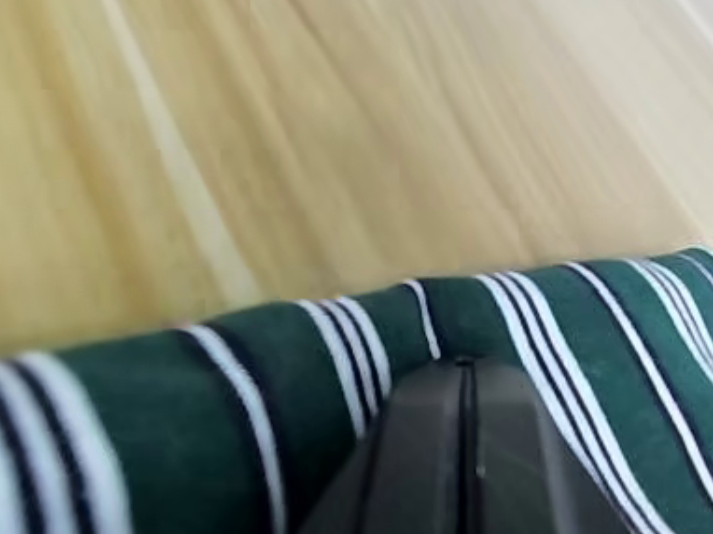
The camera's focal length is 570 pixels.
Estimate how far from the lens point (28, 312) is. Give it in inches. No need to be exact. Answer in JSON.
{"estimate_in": 3}

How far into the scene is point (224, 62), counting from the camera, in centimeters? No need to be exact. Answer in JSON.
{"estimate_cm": 13}

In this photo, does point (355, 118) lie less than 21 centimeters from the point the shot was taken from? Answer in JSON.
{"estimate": true}

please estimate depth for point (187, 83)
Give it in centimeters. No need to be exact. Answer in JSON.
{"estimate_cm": 12}

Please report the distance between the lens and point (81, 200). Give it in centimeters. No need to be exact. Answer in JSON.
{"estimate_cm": 10}

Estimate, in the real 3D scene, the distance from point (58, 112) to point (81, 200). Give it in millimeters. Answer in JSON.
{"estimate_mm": 18}

